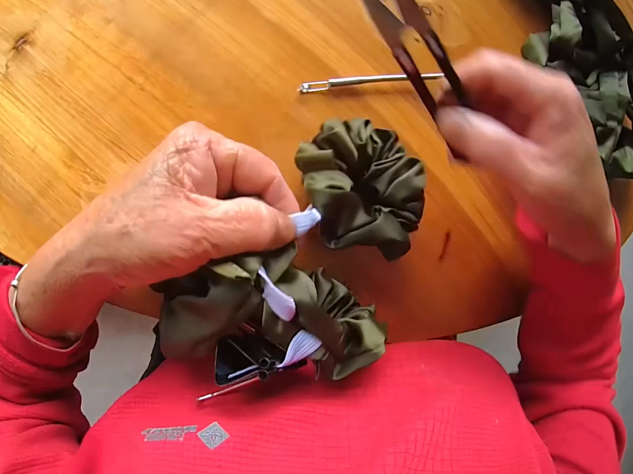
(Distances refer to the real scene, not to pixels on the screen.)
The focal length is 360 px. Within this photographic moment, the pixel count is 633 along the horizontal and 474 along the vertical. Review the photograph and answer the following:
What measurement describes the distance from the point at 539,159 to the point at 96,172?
247mm

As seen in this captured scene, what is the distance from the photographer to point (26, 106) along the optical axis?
173 millimetres

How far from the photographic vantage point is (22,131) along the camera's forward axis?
17.4 centimetres

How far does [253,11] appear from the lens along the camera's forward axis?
20.6 centimetres

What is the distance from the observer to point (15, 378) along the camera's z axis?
5.80 inches

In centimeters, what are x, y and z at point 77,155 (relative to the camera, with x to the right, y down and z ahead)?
(-15.2, -5.6, 18.8)

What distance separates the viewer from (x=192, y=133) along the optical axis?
14.3 centimetres

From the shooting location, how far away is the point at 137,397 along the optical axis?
0.182 m

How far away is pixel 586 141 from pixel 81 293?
248 mm

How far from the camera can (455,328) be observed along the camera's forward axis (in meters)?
0.260

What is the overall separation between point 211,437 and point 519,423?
189mm

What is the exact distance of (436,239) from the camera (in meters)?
0.252

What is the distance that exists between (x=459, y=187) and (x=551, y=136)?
12.5 centimetres

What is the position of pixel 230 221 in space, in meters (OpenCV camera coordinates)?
(-0.034, -0.006, 0.139)

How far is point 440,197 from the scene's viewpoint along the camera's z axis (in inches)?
9.92

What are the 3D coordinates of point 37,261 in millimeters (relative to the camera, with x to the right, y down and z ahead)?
(-136, 11, 135)
